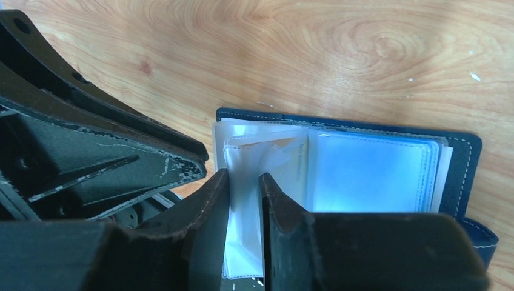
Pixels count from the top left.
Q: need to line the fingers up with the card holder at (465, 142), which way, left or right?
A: right
